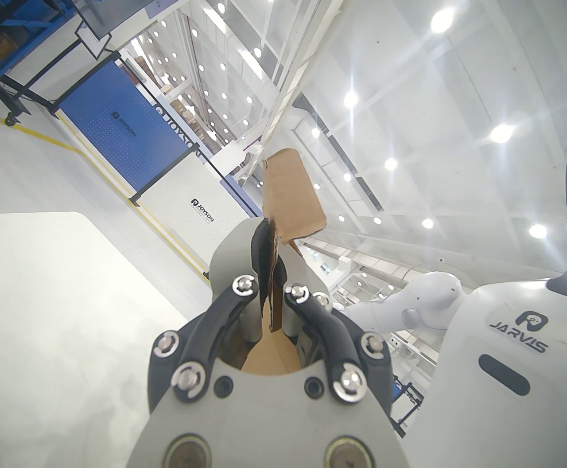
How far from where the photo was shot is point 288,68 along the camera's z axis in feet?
13.025

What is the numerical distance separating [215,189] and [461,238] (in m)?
4.836

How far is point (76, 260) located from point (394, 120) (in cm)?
442.2

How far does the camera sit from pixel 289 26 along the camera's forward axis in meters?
3.338

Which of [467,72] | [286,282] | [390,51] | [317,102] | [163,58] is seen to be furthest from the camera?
[163,58]

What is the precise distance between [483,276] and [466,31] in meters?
4.437

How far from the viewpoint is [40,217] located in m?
0.399

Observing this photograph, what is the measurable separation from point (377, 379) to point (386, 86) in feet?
13.987

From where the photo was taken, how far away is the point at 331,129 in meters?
4.709

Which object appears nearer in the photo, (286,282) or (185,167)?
(286,282)

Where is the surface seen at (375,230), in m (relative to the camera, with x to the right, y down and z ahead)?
(3.056, -0.219, 6.158)

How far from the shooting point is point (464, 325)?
0.320 meters

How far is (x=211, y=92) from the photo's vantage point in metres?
6.517

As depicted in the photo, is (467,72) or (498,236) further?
(498,236)

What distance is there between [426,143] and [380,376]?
440.4 cm

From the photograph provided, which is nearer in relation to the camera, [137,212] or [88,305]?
[88,305]

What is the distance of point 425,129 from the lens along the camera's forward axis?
3.176m

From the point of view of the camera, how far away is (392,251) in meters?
5.819

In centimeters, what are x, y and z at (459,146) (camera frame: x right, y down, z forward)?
(279.8, -134.7, 297.1)

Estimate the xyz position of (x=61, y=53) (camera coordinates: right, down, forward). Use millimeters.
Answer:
(-2218, -1949, 1940)

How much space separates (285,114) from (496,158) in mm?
4502

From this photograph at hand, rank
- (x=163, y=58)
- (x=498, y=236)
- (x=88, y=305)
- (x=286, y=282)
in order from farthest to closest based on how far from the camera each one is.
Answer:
1. (x=163, y=58)
2. (x=498, y=236)
3. (x=88, y=305)
4. (x=286, y=282)

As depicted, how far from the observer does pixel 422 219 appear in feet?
14.933
